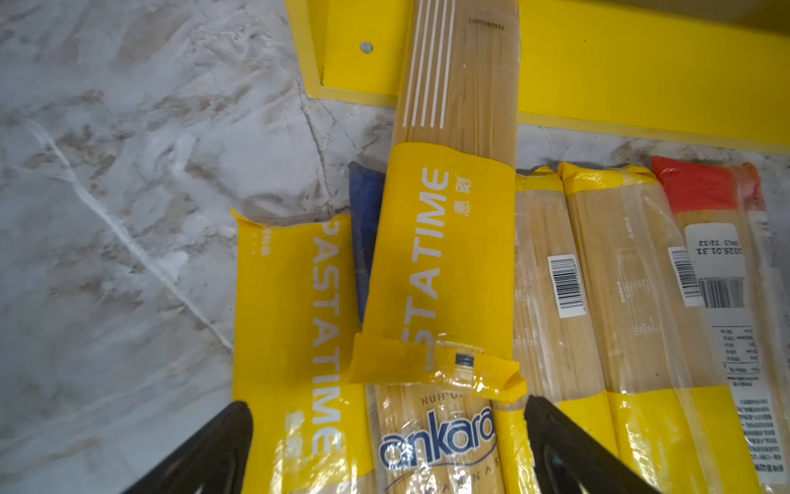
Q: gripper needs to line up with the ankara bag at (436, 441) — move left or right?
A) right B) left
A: A
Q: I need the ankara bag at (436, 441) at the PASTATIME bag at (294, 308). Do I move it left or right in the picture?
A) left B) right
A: A
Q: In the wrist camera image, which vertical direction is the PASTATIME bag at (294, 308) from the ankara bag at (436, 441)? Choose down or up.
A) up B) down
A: A
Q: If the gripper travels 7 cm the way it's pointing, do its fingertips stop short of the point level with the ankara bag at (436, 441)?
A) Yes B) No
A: B
